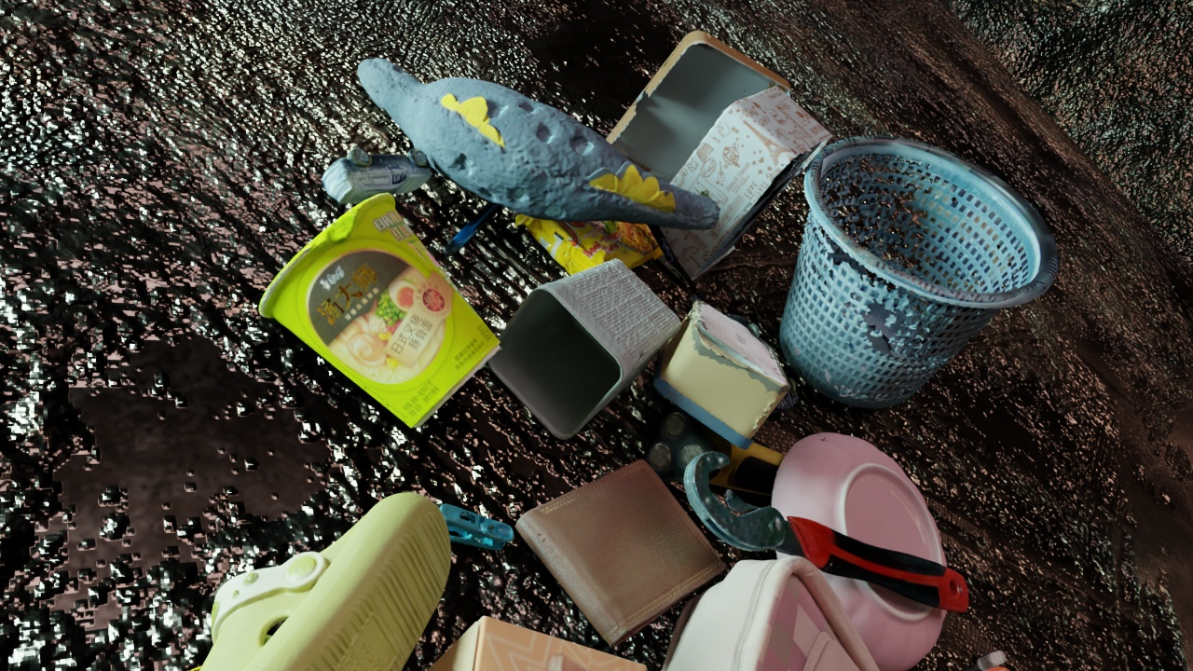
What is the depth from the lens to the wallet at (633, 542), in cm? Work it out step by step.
Opposite edges: (575, 488), (666, 610)
Real size across the view ≈ 10.3 cm
Size in the image = √((666 − 575)² + (610 − 488)²) = 152 px
Focal length ≈ 860 px
Depth = focal length × real size / size in the image = 860 × 10.3 / 152 = 58.3 cm
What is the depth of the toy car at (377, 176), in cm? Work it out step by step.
Opposite edges: (322, 182), (427, 159)
Real size across the view ≈ 8.5 cm
Size in the image = √((427 − 322)² + (182 − 159)²) = 107 px
Depth = focal length × real size / size in the image = 860 × 8.5 / 107 = 68.3 cm
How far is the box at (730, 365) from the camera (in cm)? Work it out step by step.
Opposite edges: (671, 339), (774, 410)
Real size across the view ≈ 9.8 cm
Size in the image = √((774 − 671)² + (410 − 339)²) = 125 px
Depth = focal length × real size / size in the image = 860 × 9.8 / 125 = 67.4 cm
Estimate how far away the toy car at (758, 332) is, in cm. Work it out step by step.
Opposite edges: (743, 315), (790, 409)
Real size across the view ≈ 9.7 cm
Size in the image = √((790 − 743)² + (409 − 315)²) = 105 px
Depth = focal length × real size / size in the image = 860 × 9.7 / 105 = 79.4 cm
